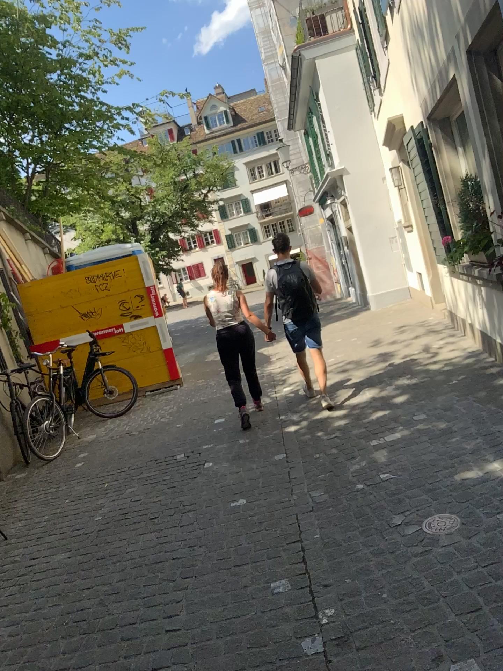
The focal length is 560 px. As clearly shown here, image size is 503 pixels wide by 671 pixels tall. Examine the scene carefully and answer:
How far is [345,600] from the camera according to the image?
239 centimetres

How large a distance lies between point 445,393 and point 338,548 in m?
2.31

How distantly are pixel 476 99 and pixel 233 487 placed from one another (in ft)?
10.4

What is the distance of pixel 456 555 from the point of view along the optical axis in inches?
97.1

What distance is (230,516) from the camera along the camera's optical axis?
353cm

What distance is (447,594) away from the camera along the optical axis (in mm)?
2234

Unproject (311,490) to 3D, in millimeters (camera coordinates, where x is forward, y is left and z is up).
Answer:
(3600, -380, -1002)

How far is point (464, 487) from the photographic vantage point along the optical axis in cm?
303

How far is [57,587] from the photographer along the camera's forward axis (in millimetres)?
3098

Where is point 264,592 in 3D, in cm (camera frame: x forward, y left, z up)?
(260, -6, -120)

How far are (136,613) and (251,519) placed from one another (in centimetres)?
94

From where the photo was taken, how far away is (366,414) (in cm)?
482

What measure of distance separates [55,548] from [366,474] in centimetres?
207

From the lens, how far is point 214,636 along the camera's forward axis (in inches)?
93.2

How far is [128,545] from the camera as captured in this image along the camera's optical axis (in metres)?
3.43

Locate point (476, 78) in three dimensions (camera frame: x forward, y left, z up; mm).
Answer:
(3809, -1520, 1726)
